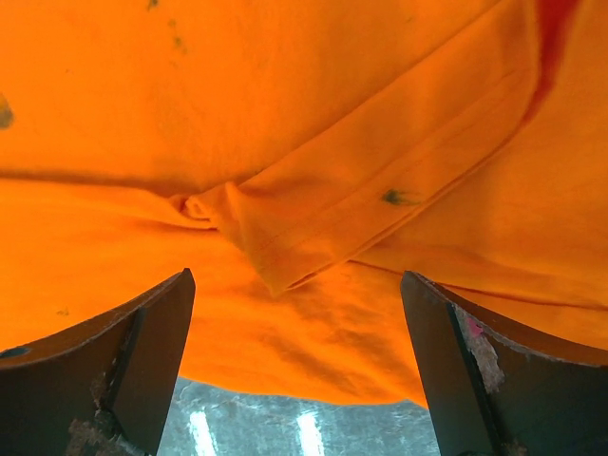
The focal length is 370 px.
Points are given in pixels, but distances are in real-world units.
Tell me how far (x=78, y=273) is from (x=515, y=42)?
0.23 meters

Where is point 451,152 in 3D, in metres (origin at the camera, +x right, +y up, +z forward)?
(0.059, 0.030, 0.147)

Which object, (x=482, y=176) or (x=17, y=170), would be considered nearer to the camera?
(x=482, y=176)

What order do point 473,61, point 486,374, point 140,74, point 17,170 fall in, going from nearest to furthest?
point 486,374 → point 473,61 → point 140,74 → point 17,170

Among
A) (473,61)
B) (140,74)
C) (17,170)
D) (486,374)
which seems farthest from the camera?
(17,170)

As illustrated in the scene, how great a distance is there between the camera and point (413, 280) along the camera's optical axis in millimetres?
136

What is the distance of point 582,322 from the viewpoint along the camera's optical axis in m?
0.15

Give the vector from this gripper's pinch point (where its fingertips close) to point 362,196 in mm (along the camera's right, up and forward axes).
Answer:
(28, 35, 11)

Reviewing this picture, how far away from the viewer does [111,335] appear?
86 millimetres

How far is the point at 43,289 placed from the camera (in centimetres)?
21.2

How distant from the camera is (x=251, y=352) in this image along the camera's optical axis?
0.633ft

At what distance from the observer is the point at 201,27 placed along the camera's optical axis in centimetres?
15.6

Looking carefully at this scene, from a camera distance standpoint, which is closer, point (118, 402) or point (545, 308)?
point (118, 402)

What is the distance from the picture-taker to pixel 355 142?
0.509 feet

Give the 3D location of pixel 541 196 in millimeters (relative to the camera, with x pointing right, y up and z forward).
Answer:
(93, 13, 143)

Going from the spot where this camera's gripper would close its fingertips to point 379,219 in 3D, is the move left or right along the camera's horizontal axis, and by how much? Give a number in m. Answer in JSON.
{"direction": "right", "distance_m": 0.035}

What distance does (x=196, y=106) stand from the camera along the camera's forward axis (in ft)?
0.55

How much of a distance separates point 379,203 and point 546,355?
0.323 feet

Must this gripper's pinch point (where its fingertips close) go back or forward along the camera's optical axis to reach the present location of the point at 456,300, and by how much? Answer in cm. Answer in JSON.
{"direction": "back", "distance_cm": 4.0}

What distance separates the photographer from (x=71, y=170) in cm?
19.0

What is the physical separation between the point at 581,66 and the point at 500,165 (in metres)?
0.04

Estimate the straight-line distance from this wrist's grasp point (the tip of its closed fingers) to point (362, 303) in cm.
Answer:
4.0

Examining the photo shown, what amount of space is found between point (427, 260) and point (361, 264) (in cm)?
2.9

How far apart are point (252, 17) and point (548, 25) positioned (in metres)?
0.11

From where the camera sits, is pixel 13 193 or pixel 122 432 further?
pixel 13 193

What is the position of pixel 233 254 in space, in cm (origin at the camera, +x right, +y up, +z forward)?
(-3.4, -1.2, 18.1)

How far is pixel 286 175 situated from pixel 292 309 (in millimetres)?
65
